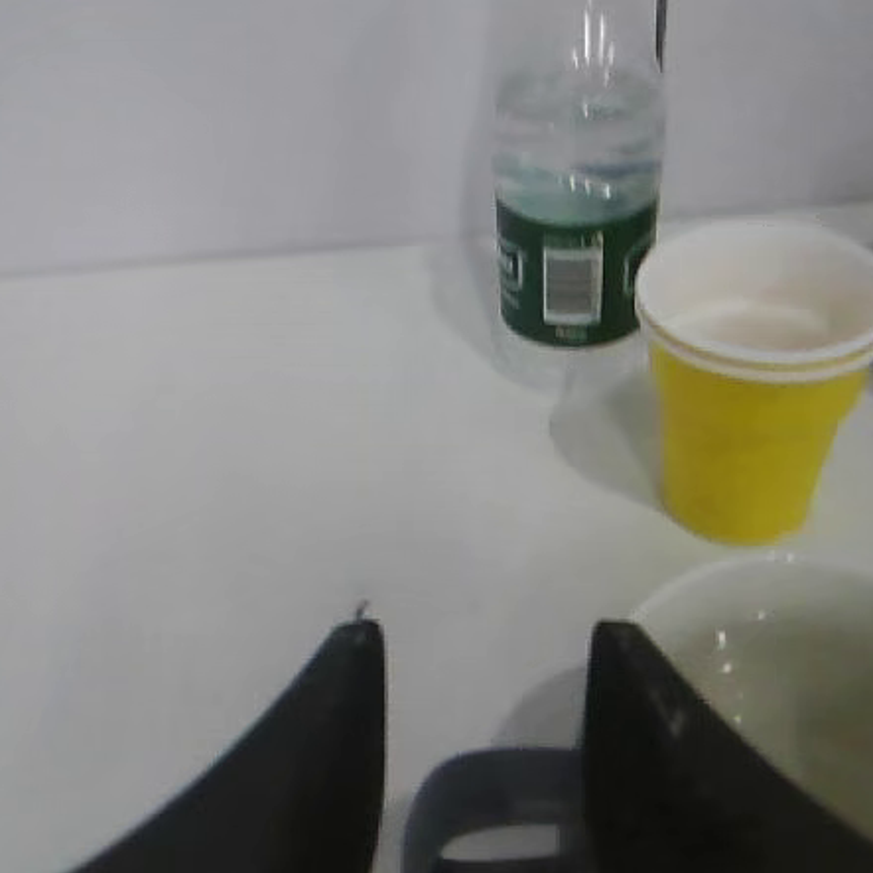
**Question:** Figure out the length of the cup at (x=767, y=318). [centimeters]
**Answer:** 10.0 cm.

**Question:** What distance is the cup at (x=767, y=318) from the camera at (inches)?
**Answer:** 12.1 in.

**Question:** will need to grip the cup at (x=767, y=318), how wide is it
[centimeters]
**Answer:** 5.7 cm.

